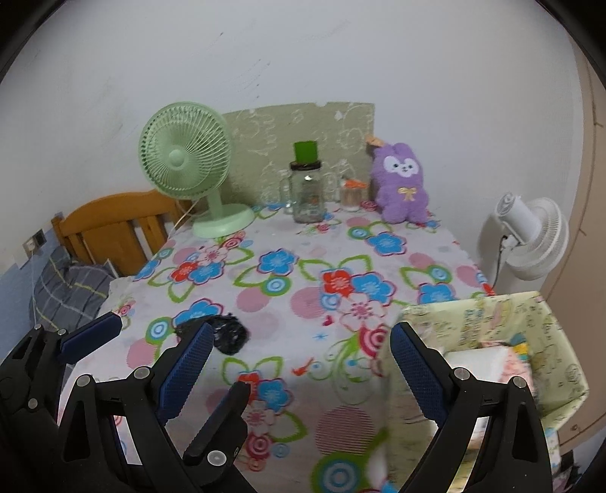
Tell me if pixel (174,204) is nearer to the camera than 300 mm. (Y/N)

N

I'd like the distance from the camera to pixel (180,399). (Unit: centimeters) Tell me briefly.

In camera coordinates, pixel (180,399) has a depth of 7.0 cm.

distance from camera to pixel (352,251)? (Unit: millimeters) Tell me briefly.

Relative to the camera, pixel (352,251) sits at a depth of 430 mm.

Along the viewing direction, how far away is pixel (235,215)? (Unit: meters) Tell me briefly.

Pixel (235,215) appears at a camera distance of 0.563 m.

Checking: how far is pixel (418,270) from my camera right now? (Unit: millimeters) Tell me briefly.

The distance between the lens and pixel (418,270) is 368 mm.

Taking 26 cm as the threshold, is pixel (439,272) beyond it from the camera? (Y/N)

Y

